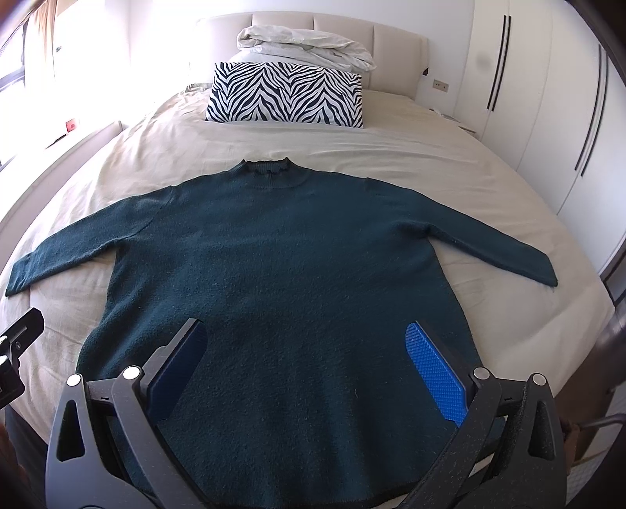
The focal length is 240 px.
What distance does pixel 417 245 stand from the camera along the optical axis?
0.439m

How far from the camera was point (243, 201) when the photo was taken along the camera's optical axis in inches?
19.63

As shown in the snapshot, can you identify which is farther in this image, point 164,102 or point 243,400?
point 164,102

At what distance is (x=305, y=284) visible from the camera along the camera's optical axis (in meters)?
0.355

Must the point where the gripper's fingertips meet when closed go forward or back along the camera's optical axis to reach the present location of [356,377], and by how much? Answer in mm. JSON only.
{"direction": "forward", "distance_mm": 126}

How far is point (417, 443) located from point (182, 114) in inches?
61.03

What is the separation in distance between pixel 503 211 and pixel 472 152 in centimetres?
48.9

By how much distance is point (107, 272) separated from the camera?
335 millimetres

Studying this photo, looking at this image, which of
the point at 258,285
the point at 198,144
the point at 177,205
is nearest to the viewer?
the point at 258,285

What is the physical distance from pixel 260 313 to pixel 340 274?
0.454 feet

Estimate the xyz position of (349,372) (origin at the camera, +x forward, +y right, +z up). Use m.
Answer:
(0.259, 0.051, -0.144)

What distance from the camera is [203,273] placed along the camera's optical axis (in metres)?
0.353

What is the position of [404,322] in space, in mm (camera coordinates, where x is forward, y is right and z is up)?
(315, 140, -101)

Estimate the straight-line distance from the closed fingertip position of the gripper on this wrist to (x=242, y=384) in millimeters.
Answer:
180

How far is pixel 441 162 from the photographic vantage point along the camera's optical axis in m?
0.755

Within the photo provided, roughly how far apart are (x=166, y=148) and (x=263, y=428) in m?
0.931

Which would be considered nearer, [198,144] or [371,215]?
[371,215]

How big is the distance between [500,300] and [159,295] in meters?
0.627

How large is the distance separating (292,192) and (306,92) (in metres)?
0.630

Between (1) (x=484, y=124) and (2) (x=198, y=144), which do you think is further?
(1) (x=484, y=124)

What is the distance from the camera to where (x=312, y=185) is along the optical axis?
1.824ft

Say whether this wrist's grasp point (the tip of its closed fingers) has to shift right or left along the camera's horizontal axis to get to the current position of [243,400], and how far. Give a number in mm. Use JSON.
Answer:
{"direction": "left", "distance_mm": 73}

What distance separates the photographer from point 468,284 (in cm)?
40.3

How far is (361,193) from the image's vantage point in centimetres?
53.9

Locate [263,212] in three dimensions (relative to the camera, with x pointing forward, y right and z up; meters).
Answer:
(0.479, -0.087, 0.079)

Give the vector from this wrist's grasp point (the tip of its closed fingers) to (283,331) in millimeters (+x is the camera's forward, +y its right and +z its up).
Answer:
(165, -31, -65)

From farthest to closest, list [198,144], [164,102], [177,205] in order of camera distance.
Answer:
[164,102]
[198,144]
[177,205]
